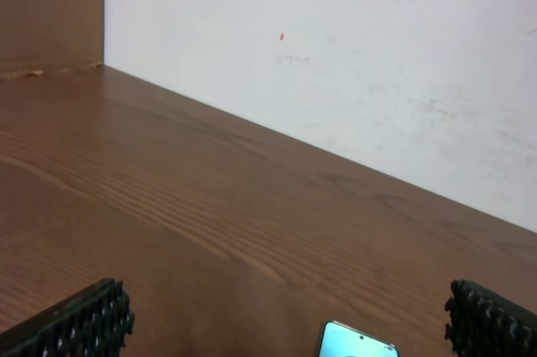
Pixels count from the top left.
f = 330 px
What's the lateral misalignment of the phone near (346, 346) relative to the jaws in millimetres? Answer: For the phone near (346, 346): 44 mm to the right.
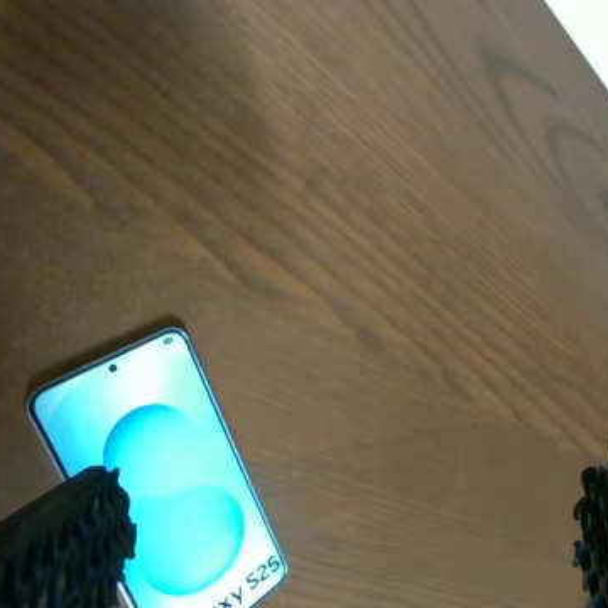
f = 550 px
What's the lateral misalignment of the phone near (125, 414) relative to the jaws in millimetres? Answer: For the phone near (125, 414): 102 mm to the left.
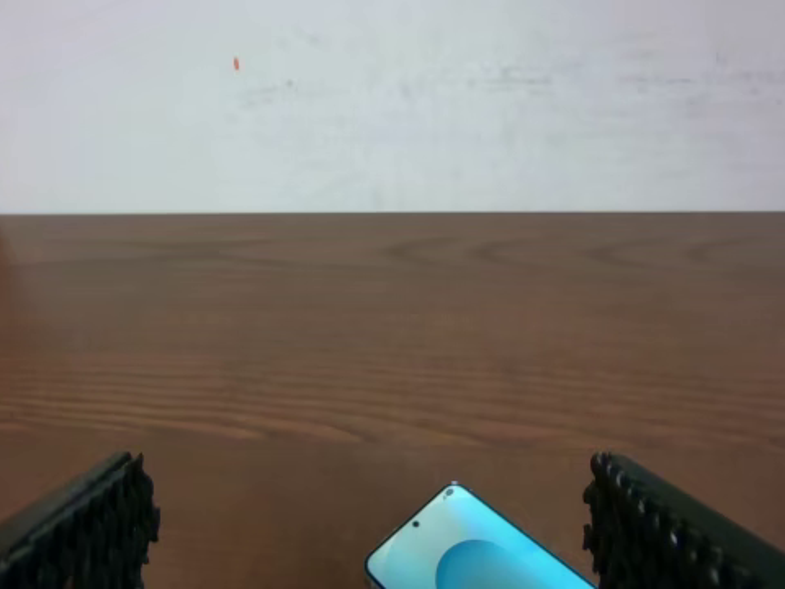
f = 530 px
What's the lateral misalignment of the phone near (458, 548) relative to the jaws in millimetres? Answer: For the phone near (458, 548): 38 mm to the right.
